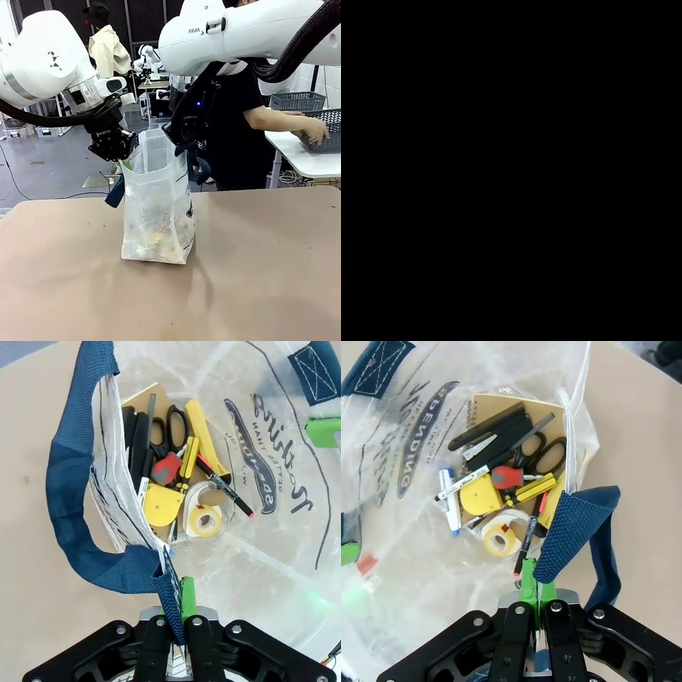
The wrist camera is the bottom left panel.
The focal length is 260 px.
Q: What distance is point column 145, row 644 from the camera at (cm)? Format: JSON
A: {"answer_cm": 8.5}
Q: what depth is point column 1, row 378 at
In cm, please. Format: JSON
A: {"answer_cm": 30.4}
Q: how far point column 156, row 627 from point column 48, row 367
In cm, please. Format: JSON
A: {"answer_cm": 39.5}
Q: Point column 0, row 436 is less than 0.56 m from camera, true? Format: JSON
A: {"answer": true}
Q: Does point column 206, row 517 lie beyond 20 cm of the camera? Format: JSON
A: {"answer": true}
